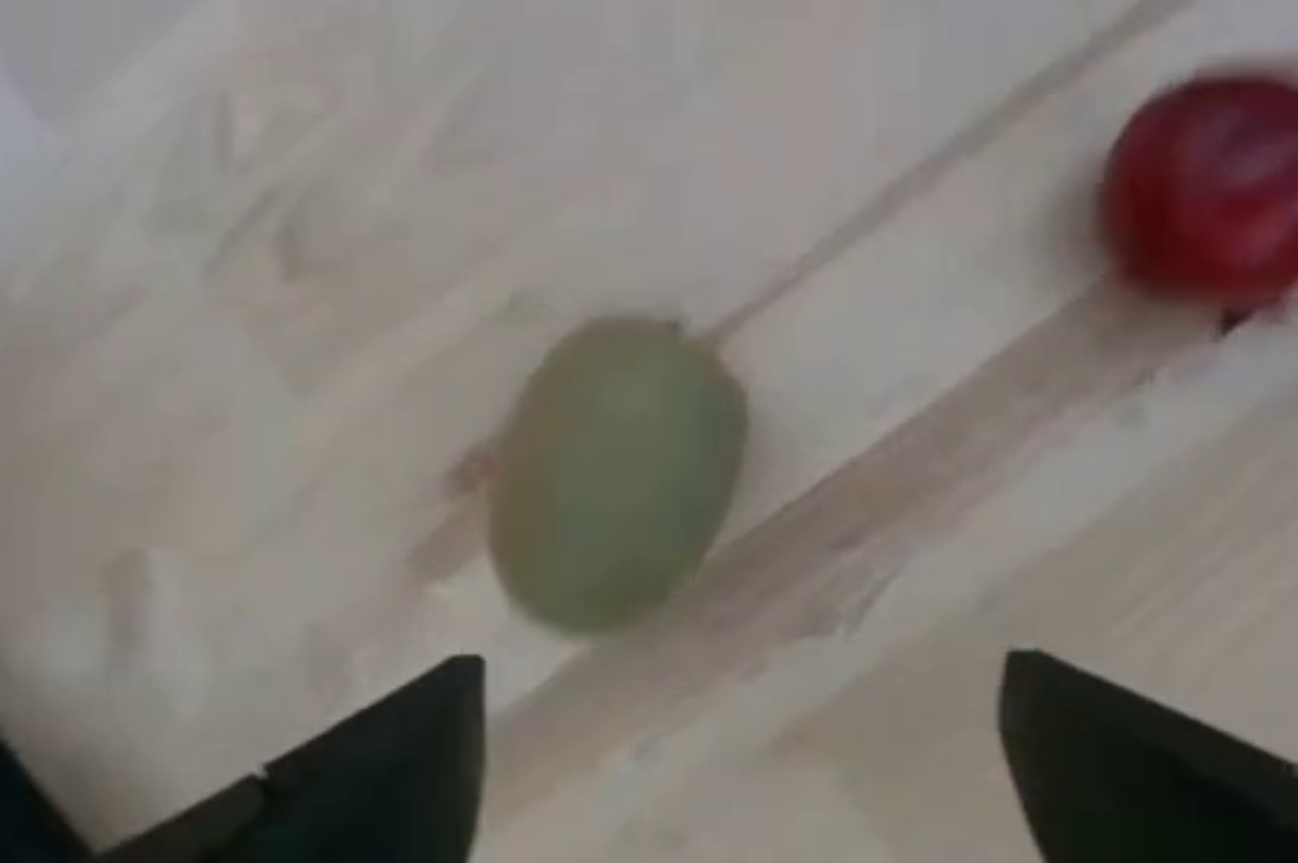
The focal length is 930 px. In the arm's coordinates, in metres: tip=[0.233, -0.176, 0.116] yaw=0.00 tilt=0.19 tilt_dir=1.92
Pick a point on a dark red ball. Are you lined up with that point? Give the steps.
Dark red ball: at (1233, 172)
Where the gripper would land: (730, 529)
Gap right in the picture ≈ 0.097 m
Gap up in the picture ≈ 0.075 m
Picture right, in the arm's axes = (cos(yaw), sin(yaw)) = (cos(0.00), sin(0.00)) = (1.000, 0.000)
Picture up, in the arm's axes = (-sin(yaw), cos(yaw)) = (0.000, 1.000)
Move = gap right × picture right + gap up × picture up = 0.097 × (1.000, 0.000) + 0.075 × (0.000, 1.000) = (0.097, 0.075) m
Target = tip + move = (0.233, -0.176) + (0.097, 0.075) = (0.330, -0.101) m
Length of the move = √(0.097² + 0.075²) = 0.123 m
Lined up (within 0.02 m)? 0.123 ≥ 0.02, so no
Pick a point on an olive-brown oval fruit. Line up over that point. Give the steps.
Olive-brown oval fruit: at (618, 467)
Where the gripper would land: (730, 529)
Gap right in the picture ≈ -0.025 m
Gap up in the picture ≈ 0.016 m
Picture right, in the arm's axes = (cos(yaw), sin(yaw)) = (cos(0.00), sin(0.00)) = (1.000, 0.000)
Picture up, in the arm's axes = (-sin(yaw), cos(yaw)) = (0.000, 1.000)
Move = gap right × picture right + gap up × picture up = -0.025 × (1.000, 0.000) + 0.016 × (0.000, 1.000) = (-0.025, 0.016) m
Target = tip + move = (0.233, -0.176) + (-0.025, 0.016) = (0.208, -0.160) m
Length of the move = √((-0.025)² + 0.016²) = 0.030 m
Already lined up (within 0.02 m)? 0.030 ≥ 0.02, so no
